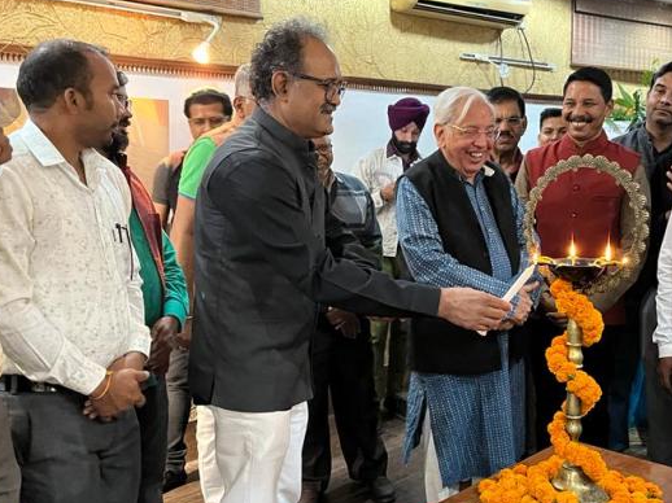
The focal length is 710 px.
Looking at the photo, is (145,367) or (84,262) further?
(145,367)

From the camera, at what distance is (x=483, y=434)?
2312 mm

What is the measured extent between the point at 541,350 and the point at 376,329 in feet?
3.94

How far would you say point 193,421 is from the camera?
13.0ft

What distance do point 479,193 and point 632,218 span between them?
0.50 meters

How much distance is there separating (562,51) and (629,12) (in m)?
0.90

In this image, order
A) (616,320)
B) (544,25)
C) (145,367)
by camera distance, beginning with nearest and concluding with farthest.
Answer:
1. (145,367)
2. (616,320)
3. (544,25)

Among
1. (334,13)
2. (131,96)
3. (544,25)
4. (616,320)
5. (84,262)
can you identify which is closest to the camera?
(84,262)

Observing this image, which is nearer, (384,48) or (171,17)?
(171,17)

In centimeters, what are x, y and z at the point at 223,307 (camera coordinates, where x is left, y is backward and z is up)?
(28, -181, -14)

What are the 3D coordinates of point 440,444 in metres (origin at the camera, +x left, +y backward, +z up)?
(-0.34, -2.30, -0.63)

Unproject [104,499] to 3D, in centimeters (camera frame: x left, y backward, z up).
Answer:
(54, -172, -59)

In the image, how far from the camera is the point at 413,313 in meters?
1.86

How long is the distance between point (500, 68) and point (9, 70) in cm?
347

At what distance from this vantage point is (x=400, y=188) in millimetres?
2309

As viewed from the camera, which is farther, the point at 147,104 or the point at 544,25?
the point at 544,25

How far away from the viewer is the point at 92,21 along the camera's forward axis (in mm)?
3567

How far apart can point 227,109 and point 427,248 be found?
64.5 inches

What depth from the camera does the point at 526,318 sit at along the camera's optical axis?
2134 mm

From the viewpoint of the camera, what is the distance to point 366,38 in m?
4.64

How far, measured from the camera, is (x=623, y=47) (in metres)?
6.14

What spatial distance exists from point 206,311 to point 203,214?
0.81 ft

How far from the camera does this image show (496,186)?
2.41 meters
